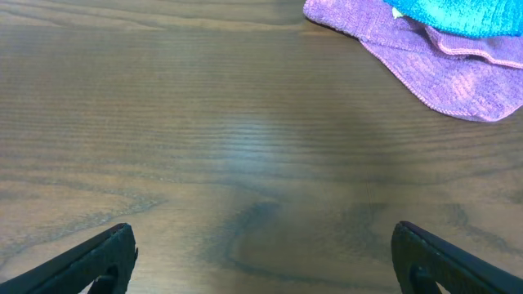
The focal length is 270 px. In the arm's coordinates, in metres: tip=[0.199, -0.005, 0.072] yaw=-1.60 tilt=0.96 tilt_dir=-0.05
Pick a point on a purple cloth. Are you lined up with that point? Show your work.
Purple cloth: at (442, 66)
Going straight down, the gripper lands at: (254, 268)
Gap right in the picture ≈ 0.177 m
Gap up in the picture ≈ 0.178 m
Picture right, in the arm's axes = (cos(yaw), sin(yaw)) = (cos(-1.60), sin(-1.60)) = (-0.029, -1.000)
Picture up, in the arm's axes = (-sin(yaw), cos(yaw)) = (1.000, -0.029)
Move = gap right · picture right + gap up · picture up = 0.177 · (-0.029, -1.000) + 0.178 · (1.000, -0.029) = (0.173, -0.182) m
New position = tip + move = (0.199, -0.005) + (0.173, -0.182) = (0.372, -0.187) m
Length of the move = √(0.173² + (-0.182)²) = 0.251 m
Lined up (within 0.02 m)? 0.251 ≥ 0.02, so no
